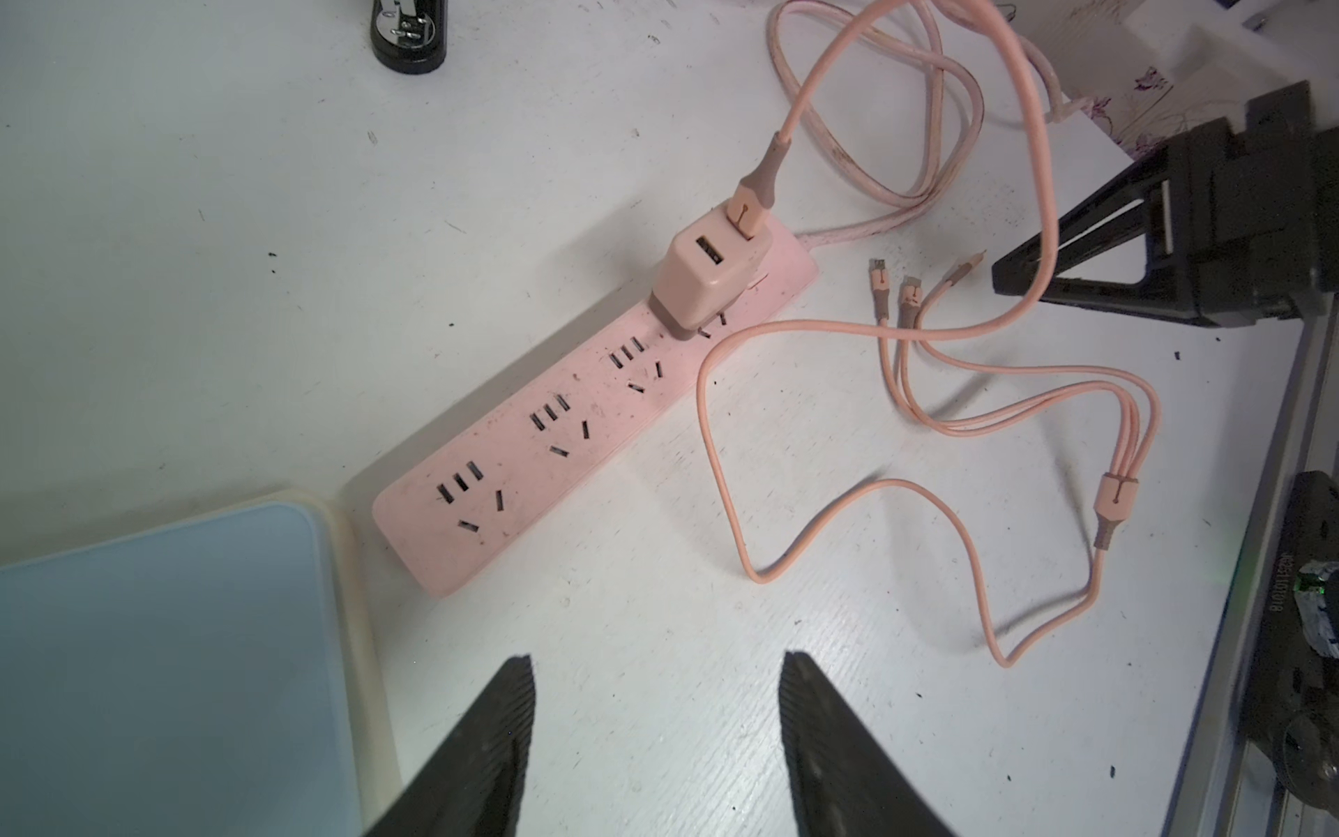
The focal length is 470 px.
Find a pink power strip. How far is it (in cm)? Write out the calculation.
Location: (580, 413)
Edges: (564, 357), (631, 442)
Span in the image = sqrt((631 - 564)**2 + (442 - 357)**2) = 108 px
True span ~ 4.4 cm
Distance from the camera = focal length * true span / span in the image = 470 * 4.4 / 108 = 19.1 cm
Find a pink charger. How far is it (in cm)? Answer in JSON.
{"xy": [713, 278], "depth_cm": 17.6}
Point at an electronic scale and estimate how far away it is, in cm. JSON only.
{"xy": [168, 651], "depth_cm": 13.9}
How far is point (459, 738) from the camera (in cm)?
7.2
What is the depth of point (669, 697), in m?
0.20
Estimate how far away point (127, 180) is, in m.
0.21
